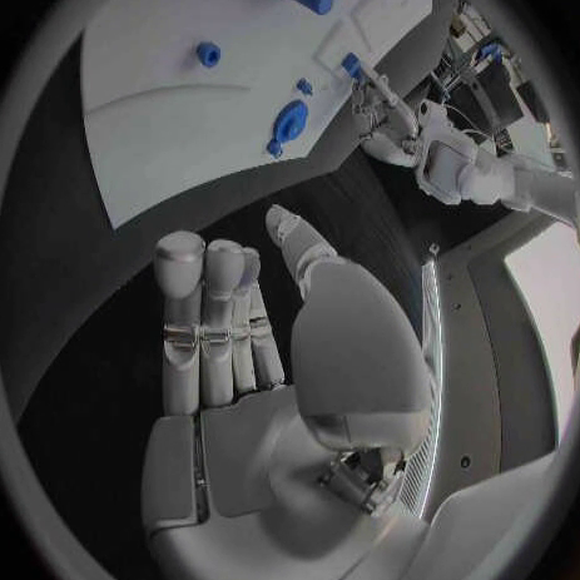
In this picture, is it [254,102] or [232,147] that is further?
[232,147]

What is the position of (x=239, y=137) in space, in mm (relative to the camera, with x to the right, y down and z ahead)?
(-61, -152, 171)

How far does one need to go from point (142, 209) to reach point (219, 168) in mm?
107

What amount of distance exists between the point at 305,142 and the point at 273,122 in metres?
0.145

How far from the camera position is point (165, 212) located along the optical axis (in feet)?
0.603

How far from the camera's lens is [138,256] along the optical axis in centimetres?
18.5

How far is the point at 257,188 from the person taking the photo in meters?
0.346

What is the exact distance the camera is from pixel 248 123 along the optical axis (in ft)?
0.528

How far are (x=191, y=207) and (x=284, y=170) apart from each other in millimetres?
247

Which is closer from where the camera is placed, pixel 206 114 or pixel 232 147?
pixel 206 114

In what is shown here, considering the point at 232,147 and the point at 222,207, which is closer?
the point at 232,147

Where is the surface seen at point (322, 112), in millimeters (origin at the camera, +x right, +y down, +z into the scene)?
(62, -262, 242)

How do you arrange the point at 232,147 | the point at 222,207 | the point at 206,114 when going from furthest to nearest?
the point at 222,207, the point at 232,147, the point at 206,114

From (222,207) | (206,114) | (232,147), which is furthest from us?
(222,207)

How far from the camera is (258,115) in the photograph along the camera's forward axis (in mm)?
161

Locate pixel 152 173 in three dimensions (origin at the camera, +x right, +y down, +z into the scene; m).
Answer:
(-0.132, -0.091, 0.115)

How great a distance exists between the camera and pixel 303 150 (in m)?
0.335

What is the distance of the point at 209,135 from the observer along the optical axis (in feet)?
0.452

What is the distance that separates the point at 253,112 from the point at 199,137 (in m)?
0.067

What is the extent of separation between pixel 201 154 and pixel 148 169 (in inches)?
2.41

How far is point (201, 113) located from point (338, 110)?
30.9cm

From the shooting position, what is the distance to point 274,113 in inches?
6.83

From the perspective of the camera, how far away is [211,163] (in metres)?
0.172
